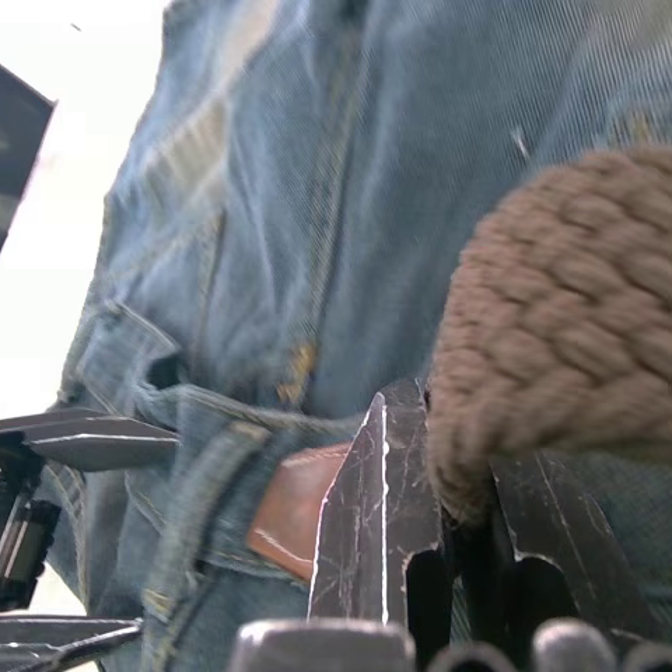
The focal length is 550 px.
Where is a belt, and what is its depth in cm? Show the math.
Pixel: (282, 535)
Opposite edges: (277, 564), (310, 450)
Size in pixels = √((310 - 277)² + (564 - 450)²) = 119 px
Physical size ≈ 2.8 cm
Depth = focal length · physical size / size in pixels = 550 · 2.8 / 119 = 12.9 cm
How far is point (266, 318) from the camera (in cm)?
18.7
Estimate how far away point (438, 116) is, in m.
0.15
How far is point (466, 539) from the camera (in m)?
0.07
